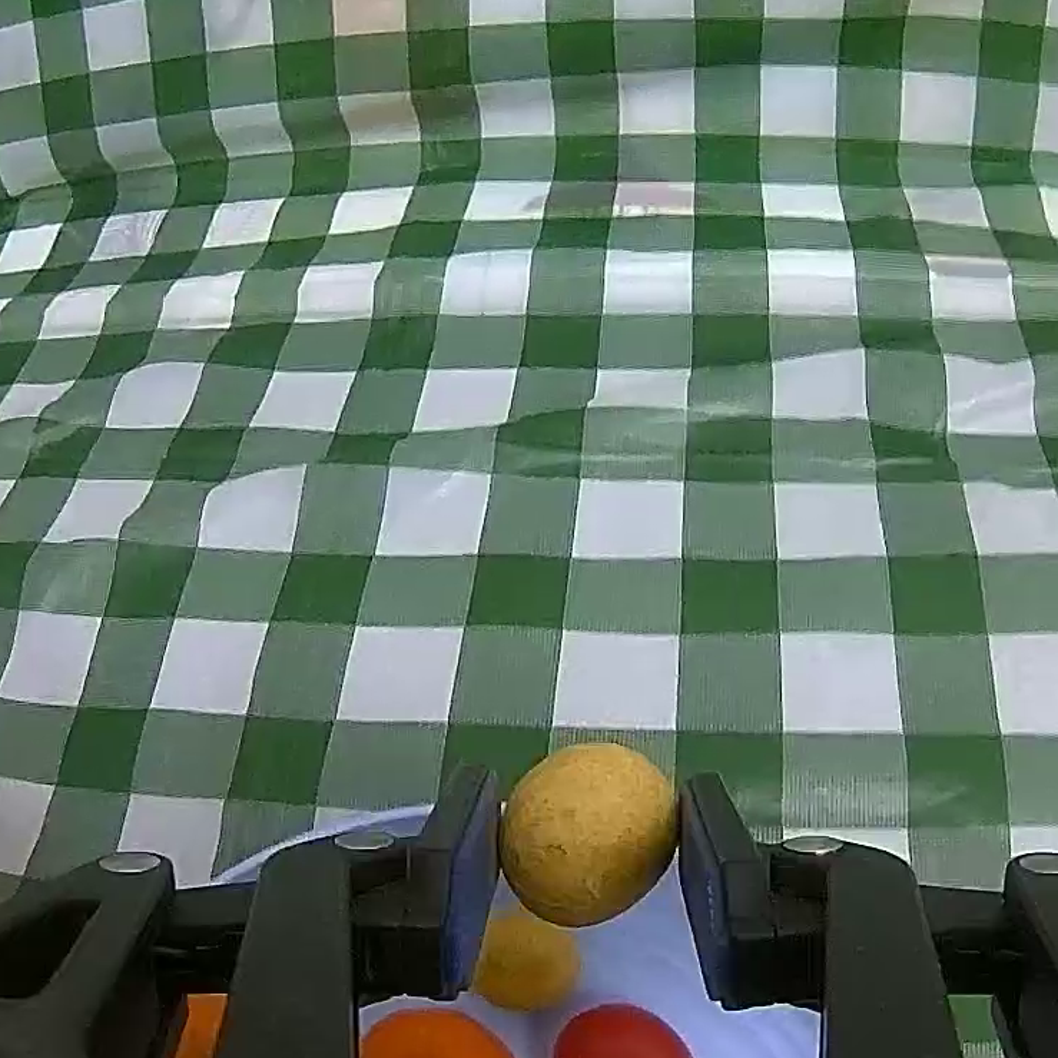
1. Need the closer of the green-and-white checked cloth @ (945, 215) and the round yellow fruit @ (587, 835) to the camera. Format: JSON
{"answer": "round yellow fruit"}
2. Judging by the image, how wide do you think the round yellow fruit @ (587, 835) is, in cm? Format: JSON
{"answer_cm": 2.5}
